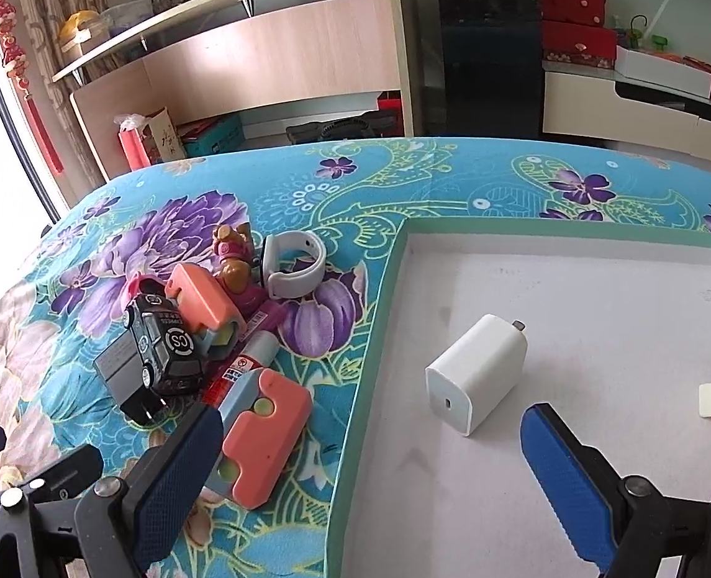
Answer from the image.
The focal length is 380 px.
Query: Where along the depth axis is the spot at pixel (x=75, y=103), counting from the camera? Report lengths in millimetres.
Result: 1032 millimetres
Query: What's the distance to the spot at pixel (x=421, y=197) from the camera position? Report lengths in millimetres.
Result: 322 millimetres
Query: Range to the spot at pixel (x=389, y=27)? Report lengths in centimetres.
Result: 111.9 centimetres
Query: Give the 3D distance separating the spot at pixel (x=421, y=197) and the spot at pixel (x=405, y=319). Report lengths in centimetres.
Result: 13.6 centimetres
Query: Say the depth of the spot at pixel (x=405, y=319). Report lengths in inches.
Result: 9.1 inches
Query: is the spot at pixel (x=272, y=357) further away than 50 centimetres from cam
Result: no
